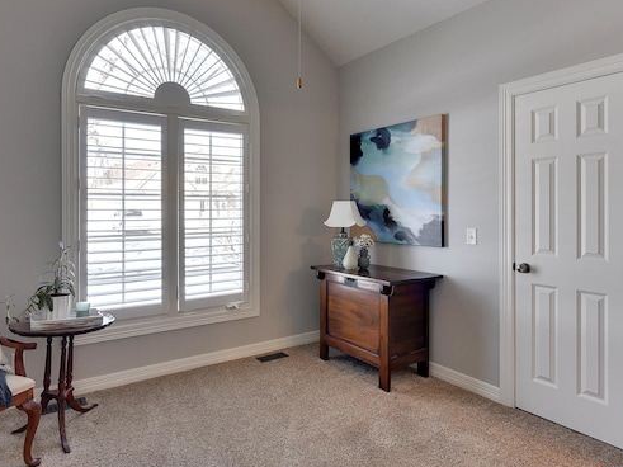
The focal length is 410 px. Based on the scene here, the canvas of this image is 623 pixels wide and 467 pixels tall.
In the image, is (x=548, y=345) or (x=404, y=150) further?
(x=404, y=150)

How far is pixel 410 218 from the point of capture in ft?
11.8

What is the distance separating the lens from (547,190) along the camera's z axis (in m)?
2.73

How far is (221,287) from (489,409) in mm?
2220

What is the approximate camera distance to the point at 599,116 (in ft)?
8.09

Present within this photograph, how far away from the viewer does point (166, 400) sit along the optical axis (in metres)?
2.91

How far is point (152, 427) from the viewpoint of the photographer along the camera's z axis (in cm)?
255

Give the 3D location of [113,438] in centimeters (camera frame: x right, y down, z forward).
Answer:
(-116, 120, 241)

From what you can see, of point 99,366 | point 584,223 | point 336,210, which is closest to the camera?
point 584,223

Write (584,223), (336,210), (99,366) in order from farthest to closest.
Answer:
1. (336,210)
2. (99,366)
3. (584,223)

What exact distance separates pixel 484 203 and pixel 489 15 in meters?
1.34

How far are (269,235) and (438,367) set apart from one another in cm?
183

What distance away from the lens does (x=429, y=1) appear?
3.20 meters

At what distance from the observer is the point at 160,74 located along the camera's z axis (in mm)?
3222

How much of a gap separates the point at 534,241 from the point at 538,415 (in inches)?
44.4

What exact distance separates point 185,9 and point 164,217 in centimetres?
173

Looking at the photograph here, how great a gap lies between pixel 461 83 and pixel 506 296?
160 centimetres

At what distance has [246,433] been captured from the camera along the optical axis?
98.7 inches

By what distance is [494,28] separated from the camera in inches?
117

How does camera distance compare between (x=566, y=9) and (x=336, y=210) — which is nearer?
(x=566, y=9)

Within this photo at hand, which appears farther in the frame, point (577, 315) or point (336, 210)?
point (336, 210)

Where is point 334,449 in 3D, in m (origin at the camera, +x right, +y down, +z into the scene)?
(0.12, 1.20, 2.36)

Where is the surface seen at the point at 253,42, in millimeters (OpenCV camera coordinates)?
(-536, -1742, 3707)
